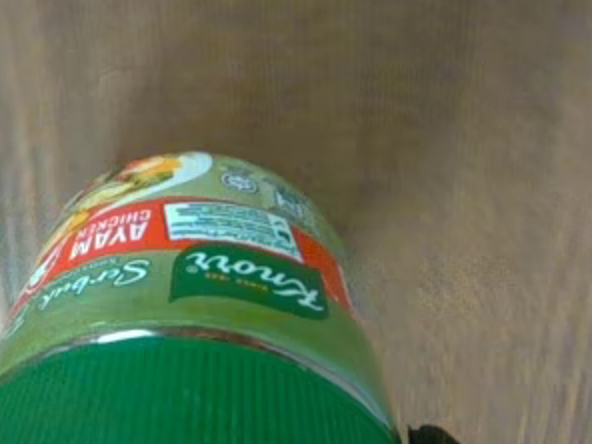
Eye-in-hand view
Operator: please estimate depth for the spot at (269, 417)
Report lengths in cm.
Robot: 6.9
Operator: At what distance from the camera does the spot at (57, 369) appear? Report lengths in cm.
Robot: 7.2
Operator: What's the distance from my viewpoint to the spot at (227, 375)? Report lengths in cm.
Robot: 7.1
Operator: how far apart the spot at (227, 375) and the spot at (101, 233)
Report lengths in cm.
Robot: 3.6
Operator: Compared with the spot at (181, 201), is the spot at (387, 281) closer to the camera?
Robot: no
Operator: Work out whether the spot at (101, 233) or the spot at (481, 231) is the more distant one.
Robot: spot at (481, 231)
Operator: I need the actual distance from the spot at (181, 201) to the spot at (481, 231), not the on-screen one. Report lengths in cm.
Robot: 10.6
